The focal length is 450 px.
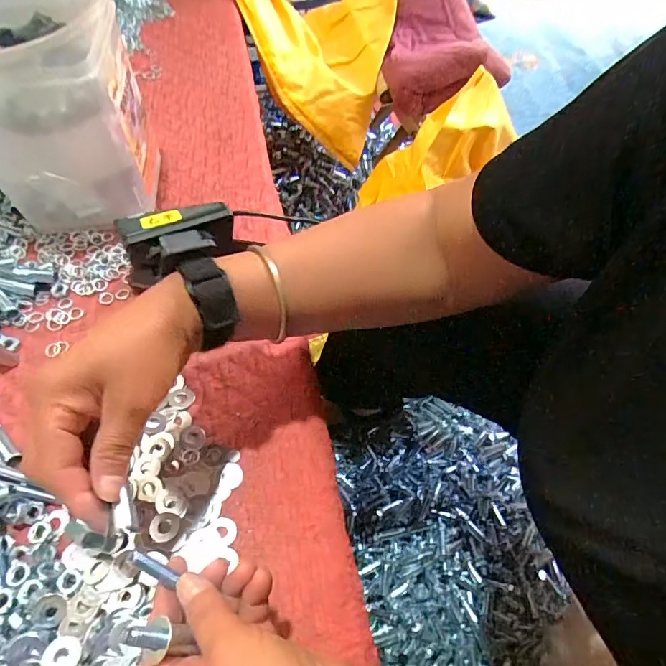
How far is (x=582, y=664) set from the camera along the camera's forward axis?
623mm

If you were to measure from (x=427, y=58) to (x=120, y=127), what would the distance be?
2.147ft

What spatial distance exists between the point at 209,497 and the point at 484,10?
198.2cm

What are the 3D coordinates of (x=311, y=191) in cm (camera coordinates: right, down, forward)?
(-5.2, -32.0, 105.4)

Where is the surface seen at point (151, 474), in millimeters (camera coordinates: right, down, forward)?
(-145, 114, 346)

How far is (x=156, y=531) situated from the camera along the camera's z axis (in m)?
0.324

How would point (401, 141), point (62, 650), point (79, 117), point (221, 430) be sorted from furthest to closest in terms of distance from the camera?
point (401, 141)
point (79, 117)
point (221, 430)
point (62, 650)

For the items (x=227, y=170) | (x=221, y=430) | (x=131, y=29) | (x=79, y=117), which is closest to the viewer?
(x=221, y=430)

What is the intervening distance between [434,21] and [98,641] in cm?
116.7

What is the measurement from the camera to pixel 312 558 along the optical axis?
1.055ft

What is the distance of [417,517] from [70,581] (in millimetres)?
505

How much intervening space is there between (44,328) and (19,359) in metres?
0.037

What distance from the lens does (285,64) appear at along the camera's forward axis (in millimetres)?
816

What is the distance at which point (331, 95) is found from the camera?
85.5 cm

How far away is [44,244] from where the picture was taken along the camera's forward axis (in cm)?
48.8

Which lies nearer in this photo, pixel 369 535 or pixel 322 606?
pixel 322 606

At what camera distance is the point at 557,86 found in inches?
60.49

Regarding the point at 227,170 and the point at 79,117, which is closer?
the point at 79,117

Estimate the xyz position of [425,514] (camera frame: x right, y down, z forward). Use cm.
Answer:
(14.4, 28.7, 68.4)

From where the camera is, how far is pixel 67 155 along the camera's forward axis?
457 mm

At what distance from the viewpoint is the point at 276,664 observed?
0.186 metres

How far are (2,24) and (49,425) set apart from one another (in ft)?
1.485
